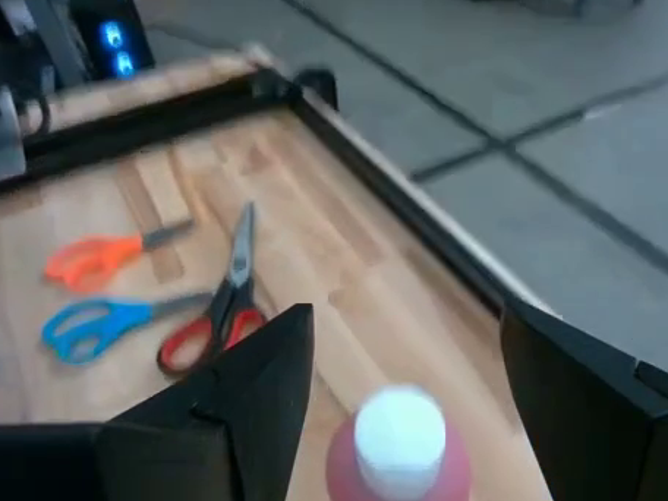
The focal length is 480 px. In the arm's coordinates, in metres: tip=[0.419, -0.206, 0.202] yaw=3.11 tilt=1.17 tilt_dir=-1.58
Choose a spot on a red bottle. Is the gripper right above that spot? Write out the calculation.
Red bottle: pixel (396, 456)
Where the gripper would land: (418, 427)
Gap right in the image ~ -0.007 m
Gap up in the image ~ -0.008 m
Image right, in the arm's axes = (cos(yaw), sin(yaw)) = (cos(3.11), sin(3.11)) = (-1.000, 0.032)
Image up, in the arm's axes = (-sin(yaw), cos(yaw)) = (-0.032, -1.000)
Move = gap right * image right + gap up * image up = -0.007 * (-1.000, 0.032) + (-0.008) * (-0.032, -1.000) = (0.007, 0.008) m
Goal = tip + move = (0.419, -0.206) + (0.007, 0.008) = (0.426, -0.198) m
Length of the move = sqrt(0.007**2 + 0.008**2) = 0.011 m
Lined up (within 0.02 m)? 0.011 < 0.02, so yes
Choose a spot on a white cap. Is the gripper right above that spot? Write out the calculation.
White cap: pixel (399, 419)
Where the gripper would land: (418, 427)
Gap right in the image ~ -0.006 m
Gap up in the image ~ 0.003 m
Image right, in the arm's axes = (cos(yaw), sin(yaw)) = (cos(3.11), sin(3.11)) = (-1.000, 0.032)
Image up, in the arm's axes = (-sin(yaw), cos(yaw)) = (-0.032, -1.000)
Move = gap right * image right + gap up * image up = -0.006 * (-1.000, 0.032) + 0.003 * (-0.032, -1.000) = (0.006, -0.003) m
Goal = tip + move = (0.419, -0.206) + (0.006, -0.003) = (0.425, -0.209) m
Length of the move = sqrt(0.006**2 + (-0.003)**2) = 0.007 m
Lined up (within 0.02 m)? 0.007 < 0.02, so yes
